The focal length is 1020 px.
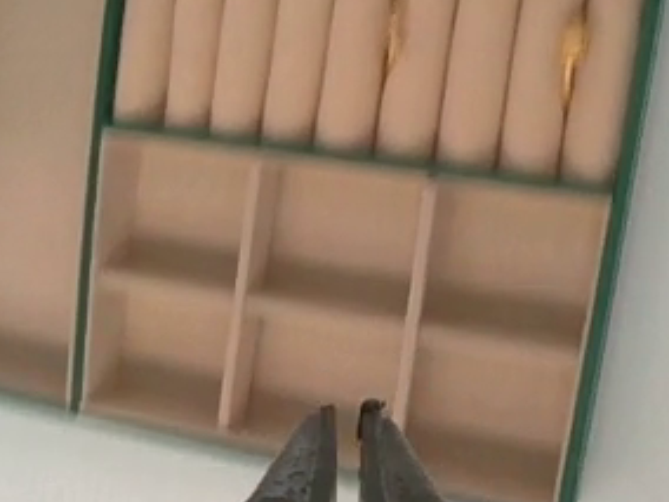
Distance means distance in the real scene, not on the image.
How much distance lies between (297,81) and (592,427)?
124 millimetres

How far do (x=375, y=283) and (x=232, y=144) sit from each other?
0.056 m

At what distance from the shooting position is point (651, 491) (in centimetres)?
27.1

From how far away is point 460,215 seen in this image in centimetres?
27.8

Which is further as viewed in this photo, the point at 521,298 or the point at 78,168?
the point at 78,168

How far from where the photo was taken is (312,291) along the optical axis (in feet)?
0.953

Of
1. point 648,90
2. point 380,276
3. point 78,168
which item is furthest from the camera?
point 78,168

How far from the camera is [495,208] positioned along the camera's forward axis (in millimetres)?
275

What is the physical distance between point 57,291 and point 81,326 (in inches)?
1.15

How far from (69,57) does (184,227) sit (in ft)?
0.213

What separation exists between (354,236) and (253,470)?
80mm

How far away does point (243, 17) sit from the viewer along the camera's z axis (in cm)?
28.1

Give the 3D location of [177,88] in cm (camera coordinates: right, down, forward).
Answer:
(-4.4, -4.5, 28.9)

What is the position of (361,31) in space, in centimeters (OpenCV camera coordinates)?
(0.7, -5.7, 27.2)

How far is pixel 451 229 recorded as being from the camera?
28.0 centimetres

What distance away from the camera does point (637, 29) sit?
248 millimetres

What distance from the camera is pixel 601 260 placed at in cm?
25.3

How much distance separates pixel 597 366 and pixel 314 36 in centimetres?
11.4

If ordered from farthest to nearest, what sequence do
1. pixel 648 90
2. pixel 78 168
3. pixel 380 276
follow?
1. pixel 78 168
2. pixel 380 276
3. pixel 648 90

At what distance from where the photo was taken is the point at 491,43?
0.858 feet

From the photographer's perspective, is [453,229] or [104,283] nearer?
[453,229]

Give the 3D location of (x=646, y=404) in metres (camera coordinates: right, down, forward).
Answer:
(0.084, 0.042, 0.271)
